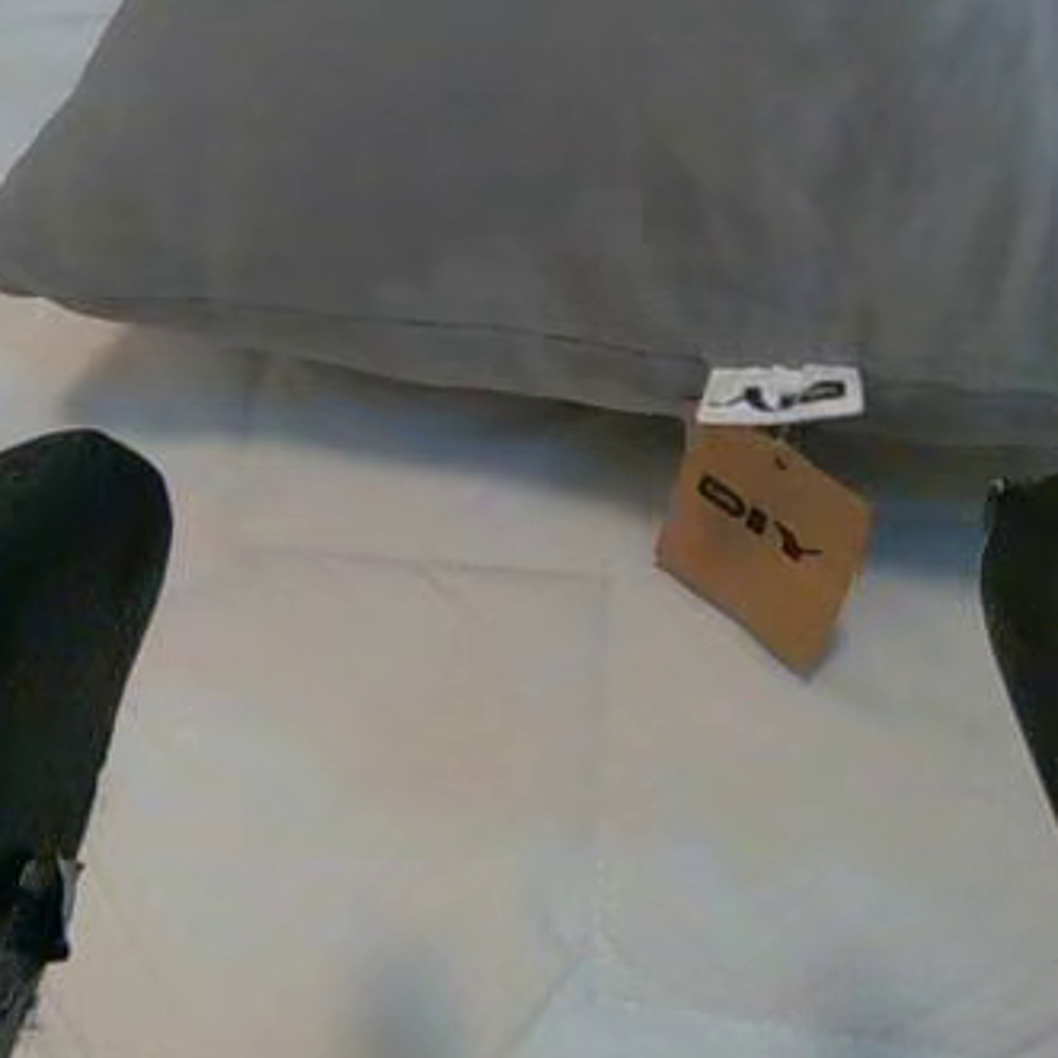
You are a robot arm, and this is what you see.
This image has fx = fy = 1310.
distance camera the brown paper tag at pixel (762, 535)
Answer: That's 25.7 centimeters.
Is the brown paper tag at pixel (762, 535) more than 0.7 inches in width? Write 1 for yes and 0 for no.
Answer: 1
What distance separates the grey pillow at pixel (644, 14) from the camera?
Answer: Roughly 22.9 centimeters.
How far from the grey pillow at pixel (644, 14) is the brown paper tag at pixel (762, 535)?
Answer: I'd say 10.3 centimeters.
